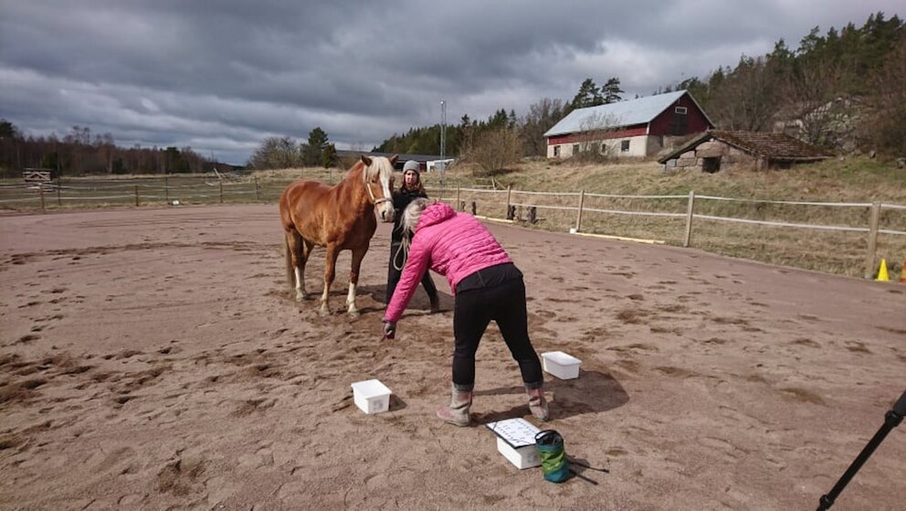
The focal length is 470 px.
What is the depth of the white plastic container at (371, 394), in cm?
321.3
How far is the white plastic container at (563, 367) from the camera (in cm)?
382.6
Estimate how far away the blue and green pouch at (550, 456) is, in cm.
246.3
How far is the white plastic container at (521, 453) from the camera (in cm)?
258.6
